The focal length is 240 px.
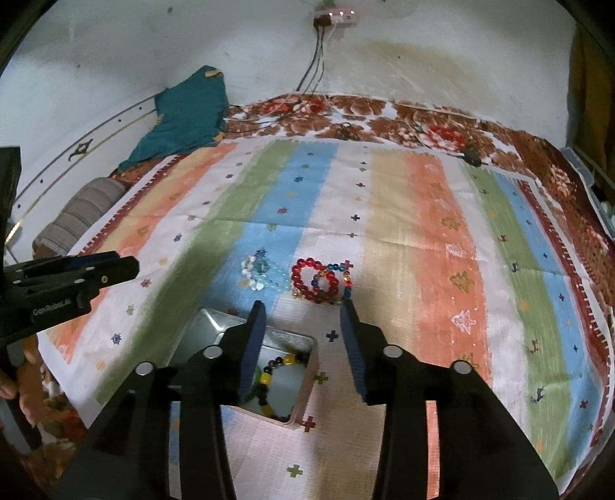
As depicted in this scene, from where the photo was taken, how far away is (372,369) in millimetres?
74

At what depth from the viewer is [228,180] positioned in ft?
1.820

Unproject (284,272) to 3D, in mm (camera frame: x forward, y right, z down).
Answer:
(349, -33, 32)

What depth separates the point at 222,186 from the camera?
53.9cm

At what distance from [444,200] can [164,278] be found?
577 millimetres

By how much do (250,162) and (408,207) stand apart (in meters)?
0.428

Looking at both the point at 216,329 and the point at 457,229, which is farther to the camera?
the point at 457,229

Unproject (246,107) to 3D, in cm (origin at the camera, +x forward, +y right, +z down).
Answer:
(90.3, -27.2, -65.1)

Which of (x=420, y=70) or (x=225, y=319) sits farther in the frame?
(x=420, y=70)

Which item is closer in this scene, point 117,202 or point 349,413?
point 349,413

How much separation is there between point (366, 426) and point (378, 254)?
250 mm

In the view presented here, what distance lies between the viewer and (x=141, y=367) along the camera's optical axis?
2.47 inches

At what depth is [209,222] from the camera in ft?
1.457

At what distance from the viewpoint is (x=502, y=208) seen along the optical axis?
0.425 metres

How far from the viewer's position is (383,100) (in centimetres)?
75.5

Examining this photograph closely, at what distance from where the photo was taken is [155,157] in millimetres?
733

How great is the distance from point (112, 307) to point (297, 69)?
102.7 cm
